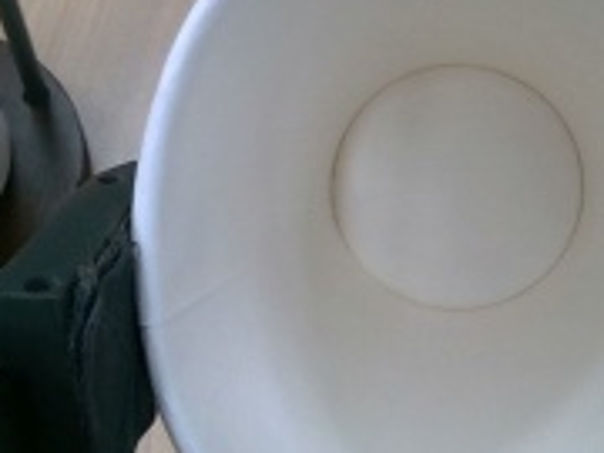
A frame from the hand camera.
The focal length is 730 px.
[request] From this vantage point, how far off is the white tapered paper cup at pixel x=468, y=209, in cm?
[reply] 11.6 cm.
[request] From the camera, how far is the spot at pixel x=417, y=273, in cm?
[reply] 12.2 cm.
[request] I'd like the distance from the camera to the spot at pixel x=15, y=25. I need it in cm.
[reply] 20.9 cm.
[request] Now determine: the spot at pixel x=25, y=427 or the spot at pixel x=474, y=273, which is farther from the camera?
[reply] The spot at pixel x=474, y=273.
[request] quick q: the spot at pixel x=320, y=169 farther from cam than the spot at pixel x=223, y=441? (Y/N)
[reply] Y.
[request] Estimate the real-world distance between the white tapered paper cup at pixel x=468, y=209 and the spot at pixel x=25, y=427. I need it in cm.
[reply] 7.3 cm.
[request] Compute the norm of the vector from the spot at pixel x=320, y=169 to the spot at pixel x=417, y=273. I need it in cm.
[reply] 2.6 cm.
